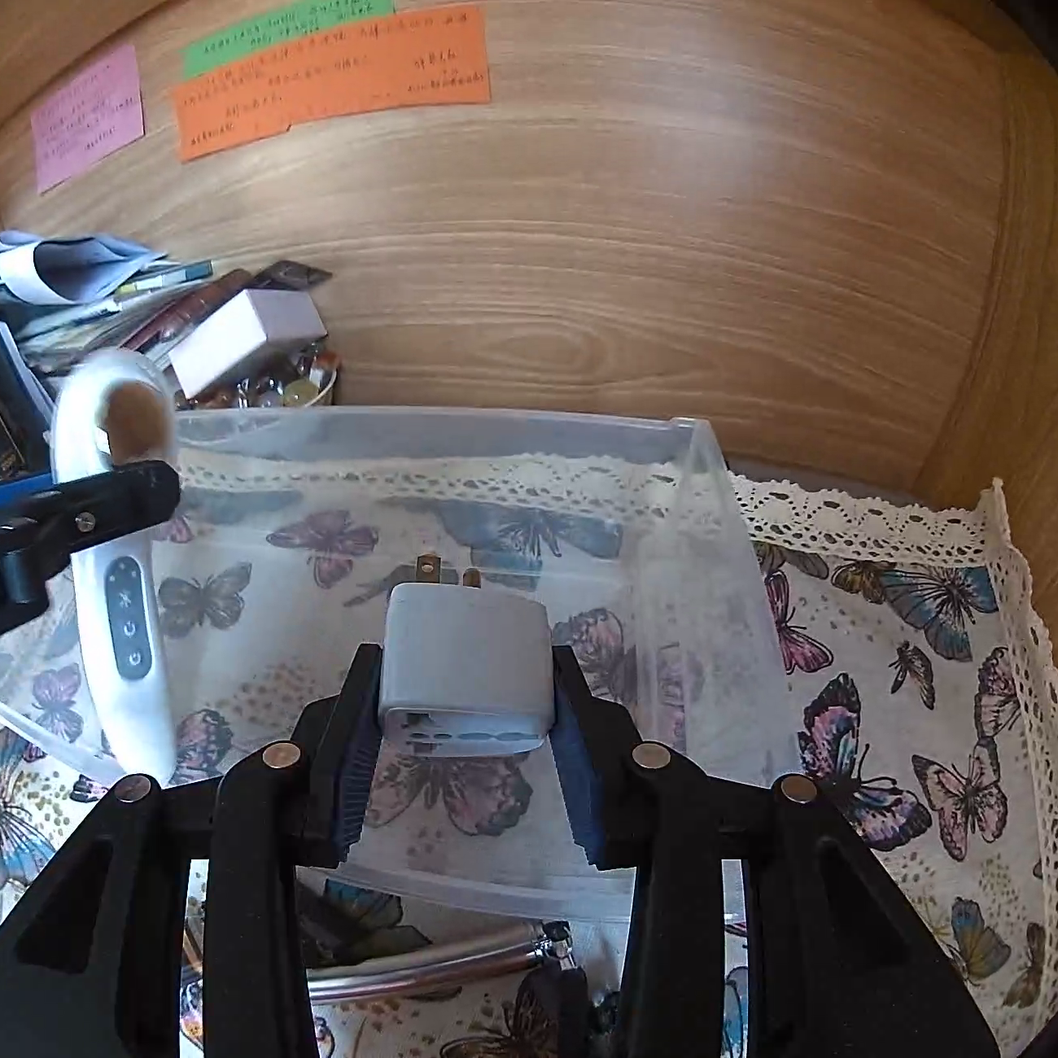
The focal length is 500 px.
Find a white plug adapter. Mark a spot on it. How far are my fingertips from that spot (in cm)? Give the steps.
Where the fingertips would meet: at (466, 679), depth ≈ 12.9 cm
White plug adapter: at (463, 660), depth ≈ 9.5 cm
Forward = object depth - fingertip depth = 9.5 - 12.9 = -3.4 cm
Right of the fingertips ≈ -0.1 cm
Down from the fingertips ≈ -1.3 cm
Total distance = √(forward² + right² + down²) = √((-3.4)² + (-0.1)² + (-1.3)²) = 3.6 cm
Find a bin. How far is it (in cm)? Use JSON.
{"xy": [685, 505], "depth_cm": 18.6}
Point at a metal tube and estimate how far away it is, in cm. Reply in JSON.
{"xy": [441, 959], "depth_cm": 11.1}
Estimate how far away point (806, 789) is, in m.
0.061
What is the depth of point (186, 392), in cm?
26.0
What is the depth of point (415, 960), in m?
0.111
